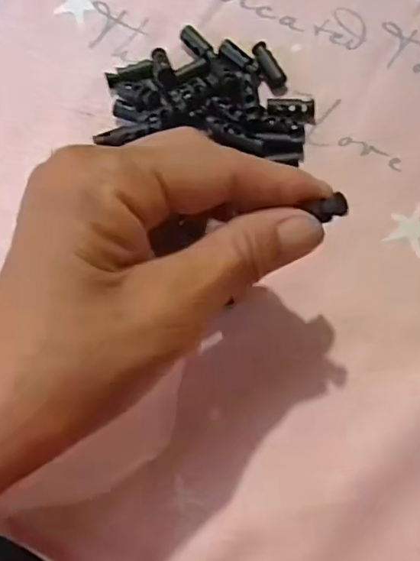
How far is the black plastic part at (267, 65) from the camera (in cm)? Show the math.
Edge pixels: (255, 44), (282, 88)
Actual size ≈ 2.6 cm
Size in the image = √((282 − 255)² + (88 − 44)²) = 52 px
Focal length ≈ 540 px
Distance = focal length × actual size / size in the image = 540 × 2.6 / 52 = 27.0 cm
